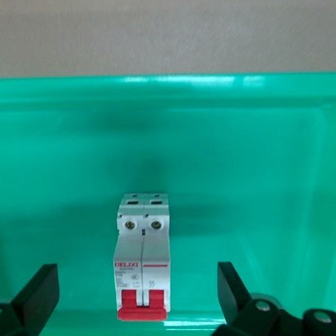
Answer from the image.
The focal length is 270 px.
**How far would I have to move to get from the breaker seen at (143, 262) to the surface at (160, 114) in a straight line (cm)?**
10.4cm

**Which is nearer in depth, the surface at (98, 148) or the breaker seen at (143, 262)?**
the breaker seen at (143, 262)

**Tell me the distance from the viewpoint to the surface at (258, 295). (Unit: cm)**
23.7cm

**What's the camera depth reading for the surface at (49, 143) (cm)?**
20.5cm

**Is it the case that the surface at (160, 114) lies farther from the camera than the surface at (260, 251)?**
nope

